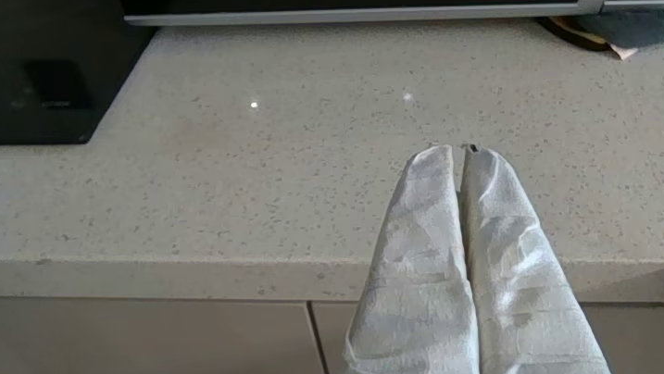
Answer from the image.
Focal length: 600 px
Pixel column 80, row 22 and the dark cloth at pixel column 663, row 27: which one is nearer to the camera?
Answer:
the dark cloth at pixel column 663, row 27
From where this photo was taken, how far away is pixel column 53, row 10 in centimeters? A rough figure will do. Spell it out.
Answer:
fifty-nine centimetres
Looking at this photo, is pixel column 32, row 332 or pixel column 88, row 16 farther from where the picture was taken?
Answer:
pixel column 88, row 16
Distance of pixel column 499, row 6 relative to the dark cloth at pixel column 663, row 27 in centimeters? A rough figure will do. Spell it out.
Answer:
fourteen centimetres
